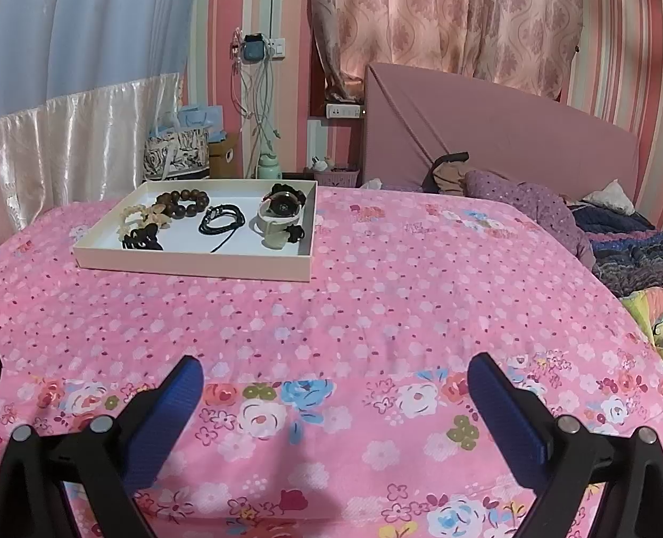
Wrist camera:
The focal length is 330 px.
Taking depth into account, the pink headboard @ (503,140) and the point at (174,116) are 1.50 m apart.
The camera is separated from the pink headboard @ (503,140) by 1.32 m.
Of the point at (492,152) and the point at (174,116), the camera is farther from the point at (492,152).
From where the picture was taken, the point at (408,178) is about 1.37 m away.
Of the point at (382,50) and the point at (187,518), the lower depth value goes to the point at (187,518).
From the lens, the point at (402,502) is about 0.17 m away.
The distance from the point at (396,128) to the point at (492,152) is 0.49 m.
